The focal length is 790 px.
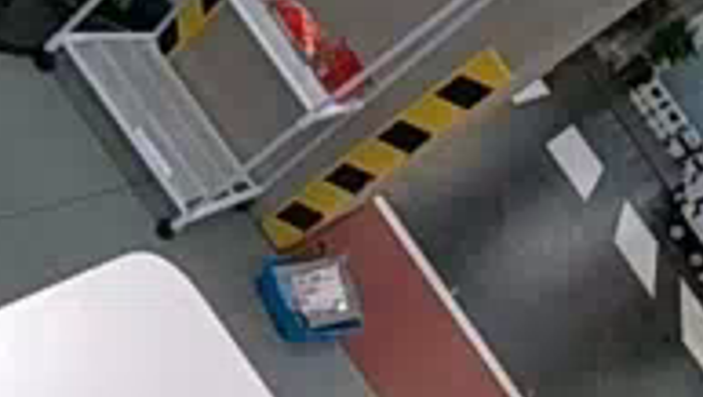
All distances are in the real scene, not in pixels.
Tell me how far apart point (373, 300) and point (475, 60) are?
0.944 metres

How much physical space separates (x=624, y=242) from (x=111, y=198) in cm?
576.9

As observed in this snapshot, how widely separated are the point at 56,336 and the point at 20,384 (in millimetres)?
39

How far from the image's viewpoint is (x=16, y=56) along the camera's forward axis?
6.181 ft

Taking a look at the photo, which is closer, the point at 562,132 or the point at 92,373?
the point at 92,373

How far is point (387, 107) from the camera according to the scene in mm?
2081

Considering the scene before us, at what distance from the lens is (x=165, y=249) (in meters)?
1.892

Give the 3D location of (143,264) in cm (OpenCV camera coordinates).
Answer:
(-12.8, 4.1, 47.6)

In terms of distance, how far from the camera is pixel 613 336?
15.711 ft

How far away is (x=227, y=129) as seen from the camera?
7.396ft

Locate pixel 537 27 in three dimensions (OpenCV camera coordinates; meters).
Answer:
(0.430, -0.396, 1.939)

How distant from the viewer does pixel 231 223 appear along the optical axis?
2.196 metres

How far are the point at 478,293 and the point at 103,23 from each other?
1.976m

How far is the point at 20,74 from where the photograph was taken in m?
1.850

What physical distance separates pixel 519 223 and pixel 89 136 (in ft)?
10.177

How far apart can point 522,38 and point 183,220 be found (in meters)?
0.917

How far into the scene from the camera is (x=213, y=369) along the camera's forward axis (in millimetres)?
469

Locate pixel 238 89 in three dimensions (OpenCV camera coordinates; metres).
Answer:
(-0.318, -0.299, 2.219)

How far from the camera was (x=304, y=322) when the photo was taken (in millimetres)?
2050
